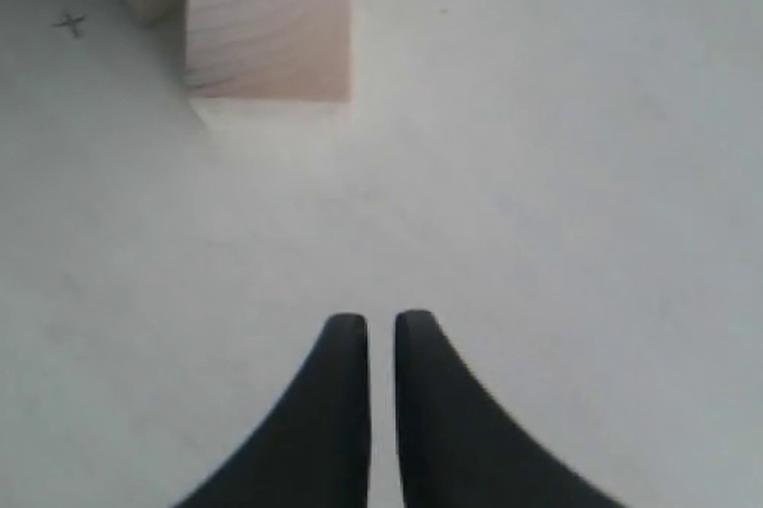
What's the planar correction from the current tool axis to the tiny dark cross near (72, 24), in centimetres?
Move 8.4 cm left and 3.8 cm up.
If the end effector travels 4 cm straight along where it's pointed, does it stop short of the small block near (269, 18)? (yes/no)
yes
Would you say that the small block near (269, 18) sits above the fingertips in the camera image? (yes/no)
Yes.
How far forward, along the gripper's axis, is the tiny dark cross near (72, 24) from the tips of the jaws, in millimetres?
Roughly 109 mm ahead of the tips.
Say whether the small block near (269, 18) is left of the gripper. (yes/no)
yes
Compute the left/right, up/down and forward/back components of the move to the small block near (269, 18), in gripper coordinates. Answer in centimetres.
The gripper should go 2.4 cm left, 4.5 cm up and 7.3 cm forward.
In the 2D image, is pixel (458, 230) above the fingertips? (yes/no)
Yes.
